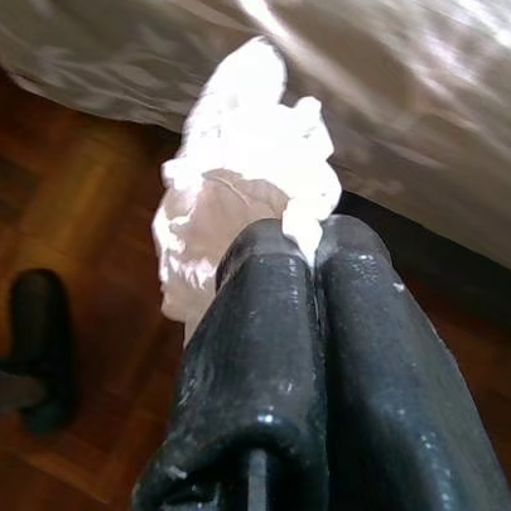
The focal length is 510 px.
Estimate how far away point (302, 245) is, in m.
0.077
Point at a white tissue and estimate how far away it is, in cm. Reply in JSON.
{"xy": [250, 163], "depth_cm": 11.3}
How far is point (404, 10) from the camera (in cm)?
26.6
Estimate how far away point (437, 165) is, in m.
0.347
